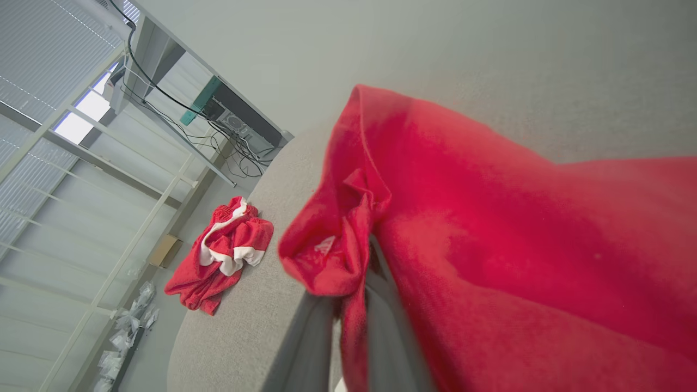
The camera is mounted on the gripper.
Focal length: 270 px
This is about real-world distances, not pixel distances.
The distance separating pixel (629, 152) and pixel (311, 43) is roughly 68.1 cm.
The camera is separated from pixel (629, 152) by 12.0 cm.
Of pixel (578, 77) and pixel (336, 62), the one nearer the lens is pixel (578, 77).
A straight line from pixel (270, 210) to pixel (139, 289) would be 214.6 cm long.
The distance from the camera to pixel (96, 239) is 192.1 cm.
